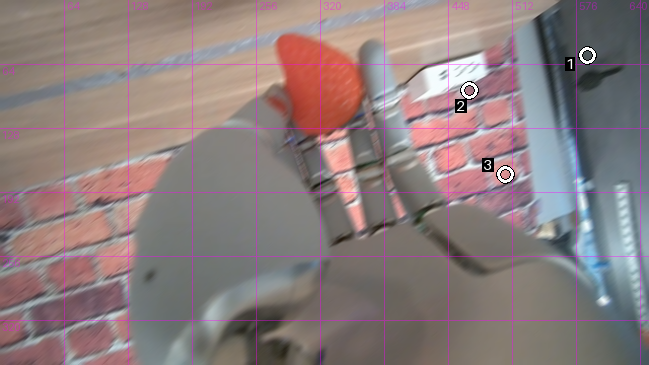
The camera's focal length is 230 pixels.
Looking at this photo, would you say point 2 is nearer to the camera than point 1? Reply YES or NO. YES
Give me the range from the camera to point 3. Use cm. about 59.9 centimetres
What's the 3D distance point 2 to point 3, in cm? about 22.8 centimetres
